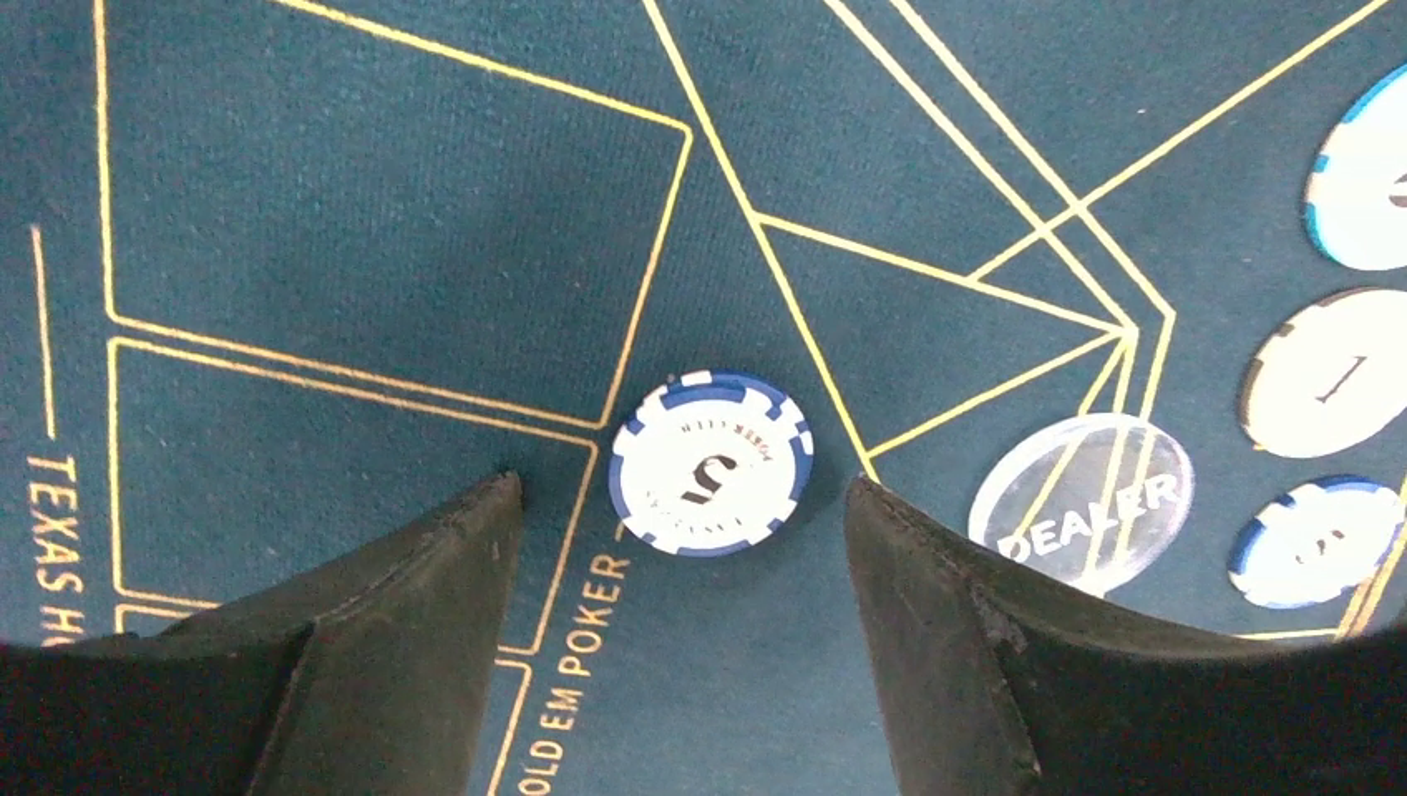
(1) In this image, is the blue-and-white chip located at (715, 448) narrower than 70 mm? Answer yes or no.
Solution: Yes.
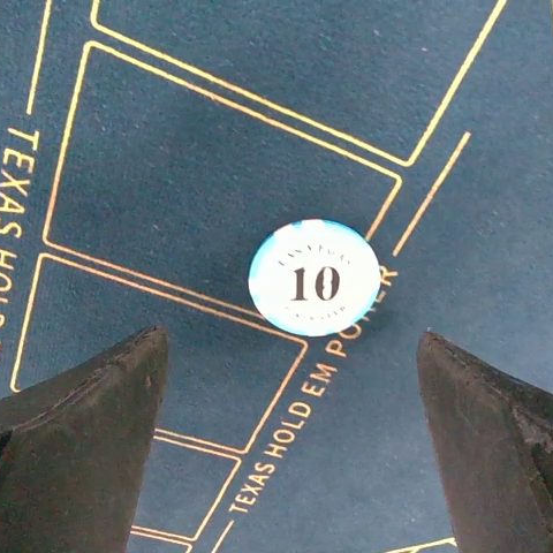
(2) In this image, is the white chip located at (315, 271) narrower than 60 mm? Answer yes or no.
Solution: Yes.
